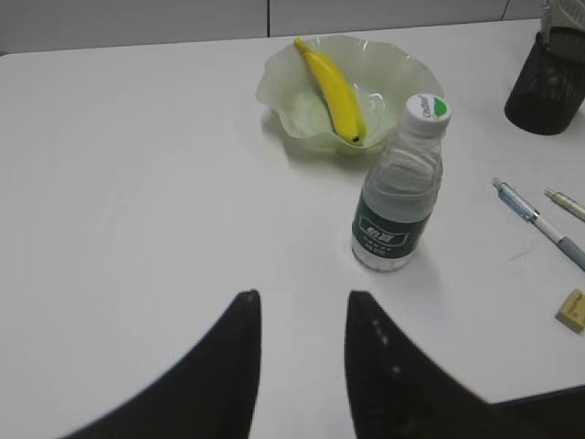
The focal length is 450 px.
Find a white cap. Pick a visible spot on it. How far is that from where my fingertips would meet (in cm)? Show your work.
Where the fingertips would meet: at (302, 335), depth ≈ 12.0 cm
White cap: at (425, 119), depth ≈ 29.5 cm
Ahead = object depth - fingertip depth = 29.5 - 12.0 = 17.5 cm
Right of the fingertips ≈ 8.4 cm
Down from the fingertips ≈ -9.0 cm
Total distance = √(ahead² + right² + down²) = √(17.5² + 8.4² + (-9.0)²) = 21.4 cm
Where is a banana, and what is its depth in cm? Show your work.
Position in the image: (344, 110)
Edges: (324, 94), (348, 82)
Size in pixels = √((348 - 324)² + (94 - 82)²) = 27 px
Real size ≈ 3.1 cm
Depth = focal length · real size / size in pixels = 450 · 3.1 / 27 = 51.7 cm
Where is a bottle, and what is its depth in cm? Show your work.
Position in the image: (403, 182)
Edges: (372, 168), (436, 197)
Size in pixels = √((436 - 372)² + (197 - 168)²) = 70 px
Real size ≈ 5.3 cm
Depth = focal length · real size / size in pixels = 450 · 5.3 / 70 = 34.1 cm
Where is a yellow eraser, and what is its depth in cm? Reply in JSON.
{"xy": [571, 313], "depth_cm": 38.0}
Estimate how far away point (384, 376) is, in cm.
7.9
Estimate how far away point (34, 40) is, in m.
0.626
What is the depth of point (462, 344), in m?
0.369
